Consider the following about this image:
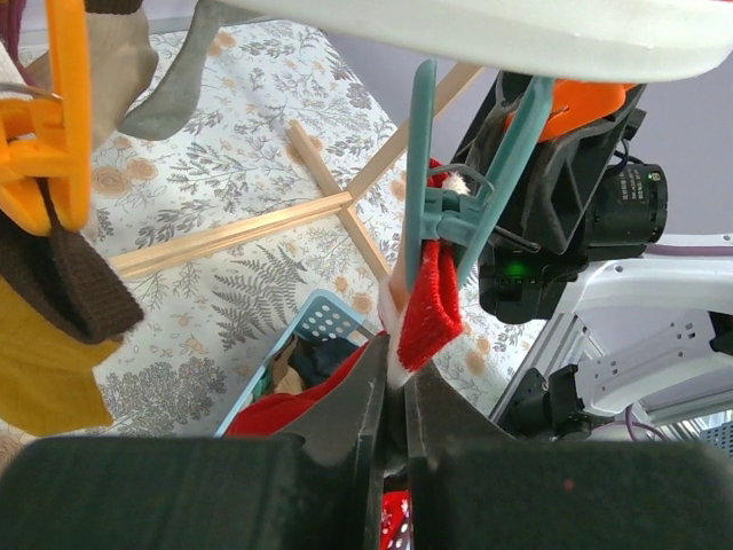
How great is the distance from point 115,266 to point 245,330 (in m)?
0.148

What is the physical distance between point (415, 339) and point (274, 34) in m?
0.850

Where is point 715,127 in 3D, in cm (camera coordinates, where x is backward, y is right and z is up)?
(-65.9, 49.6, 21.0)

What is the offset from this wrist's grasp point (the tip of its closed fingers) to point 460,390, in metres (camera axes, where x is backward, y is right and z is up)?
(-0.546, 0.127, -0.144)

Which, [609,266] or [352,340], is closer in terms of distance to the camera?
[609,266]

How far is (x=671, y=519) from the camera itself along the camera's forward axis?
0.096ft

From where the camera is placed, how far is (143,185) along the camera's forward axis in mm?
577

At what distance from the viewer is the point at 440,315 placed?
97mm

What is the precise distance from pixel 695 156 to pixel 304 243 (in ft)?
1.920

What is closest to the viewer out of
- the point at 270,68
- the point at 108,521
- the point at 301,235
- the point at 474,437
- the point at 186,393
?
the point at 108,521

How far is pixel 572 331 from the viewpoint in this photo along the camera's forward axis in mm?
906

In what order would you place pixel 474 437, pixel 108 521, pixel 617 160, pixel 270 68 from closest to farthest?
pixel 108 521, pixel 474 437, pixel 617 160, pixel 270 68

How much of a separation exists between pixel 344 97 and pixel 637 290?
62.5 centimetres

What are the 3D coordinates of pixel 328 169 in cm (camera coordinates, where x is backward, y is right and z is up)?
(-71.8, -5.4, 15.3)

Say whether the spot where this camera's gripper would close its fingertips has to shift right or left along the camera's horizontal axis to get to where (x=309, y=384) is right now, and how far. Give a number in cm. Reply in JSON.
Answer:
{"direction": "left", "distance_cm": 6.6}

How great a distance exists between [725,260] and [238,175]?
547 millimetres

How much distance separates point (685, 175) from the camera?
2.328 ft

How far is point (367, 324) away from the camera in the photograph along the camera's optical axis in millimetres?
549

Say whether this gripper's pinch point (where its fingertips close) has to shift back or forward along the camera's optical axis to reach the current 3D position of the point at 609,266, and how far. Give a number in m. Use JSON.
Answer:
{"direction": "forward", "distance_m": 0.222}

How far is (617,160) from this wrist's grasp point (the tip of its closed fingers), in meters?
0.306

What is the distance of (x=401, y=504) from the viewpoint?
0.474m

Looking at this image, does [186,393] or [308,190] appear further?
[308,190]

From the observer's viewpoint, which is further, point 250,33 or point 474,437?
point 250,33

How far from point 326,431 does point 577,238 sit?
30.7 cm

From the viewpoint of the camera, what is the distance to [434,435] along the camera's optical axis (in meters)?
0.076

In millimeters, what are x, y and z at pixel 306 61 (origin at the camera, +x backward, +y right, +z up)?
(-840, -99, 360)

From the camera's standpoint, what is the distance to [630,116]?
0.827ft
